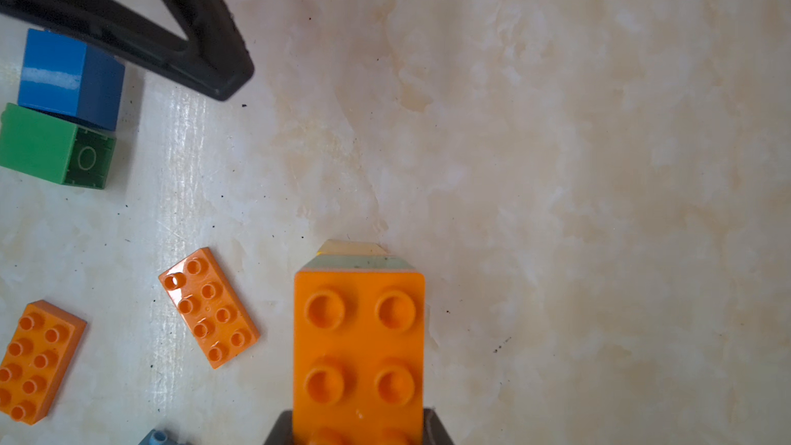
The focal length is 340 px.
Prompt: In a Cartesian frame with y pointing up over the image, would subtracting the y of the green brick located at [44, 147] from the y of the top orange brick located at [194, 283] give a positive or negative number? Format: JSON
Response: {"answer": "negative"}

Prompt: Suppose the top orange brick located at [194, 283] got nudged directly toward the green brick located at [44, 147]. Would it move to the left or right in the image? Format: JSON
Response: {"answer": "left"}

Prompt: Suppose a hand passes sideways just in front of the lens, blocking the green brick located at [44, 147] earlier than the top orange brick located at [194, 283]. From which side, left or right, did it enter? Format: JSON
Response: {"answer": "left"}

